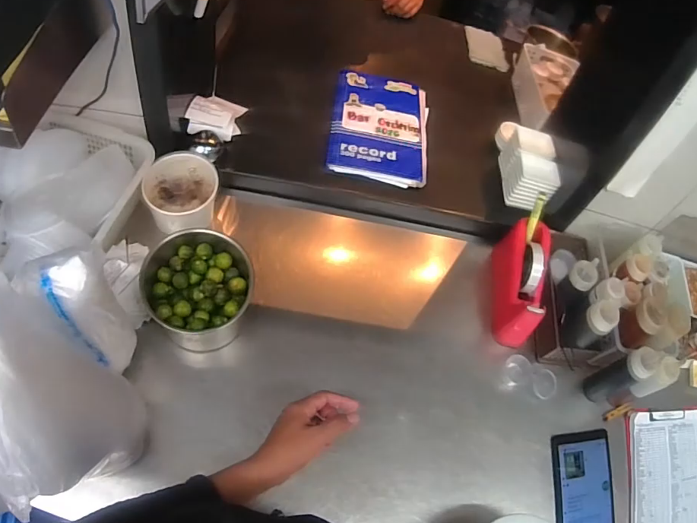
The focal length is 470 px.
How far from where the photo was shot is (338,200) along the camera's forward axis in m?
0.83

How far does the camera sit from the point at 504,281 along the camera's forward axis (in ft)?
2.53

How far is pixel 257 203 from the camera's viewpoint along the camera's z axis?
816mm

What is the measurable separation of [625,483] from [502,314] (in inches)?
15.64

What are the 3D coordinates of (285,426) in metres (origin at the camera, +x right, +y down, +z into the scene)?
(-0.070, 0.187, 0.506)

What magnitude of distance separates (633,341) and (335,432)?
53.5 cm

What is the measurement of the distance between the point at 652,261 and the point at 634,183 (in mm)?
151

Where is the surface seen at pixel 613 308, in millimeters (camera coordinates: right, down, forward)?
(410, 78, 643)

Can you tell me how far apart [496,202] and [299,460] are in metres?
0.60

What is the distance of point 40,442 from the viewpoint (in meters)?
0.31

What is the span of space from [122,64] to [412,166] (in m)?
0.53

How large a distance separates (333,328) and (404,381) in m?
0.14

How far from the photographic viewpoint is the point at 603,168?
2.325ft

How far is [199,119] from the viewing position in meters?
0.77

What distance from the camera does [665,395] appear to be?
0.75 meters

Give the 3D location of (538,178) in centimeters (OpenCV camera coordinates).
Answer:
(33.8, -14.4, 78.0)

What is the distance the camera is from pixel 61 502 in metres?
0.47

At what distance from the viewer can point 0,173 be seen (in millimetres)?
613
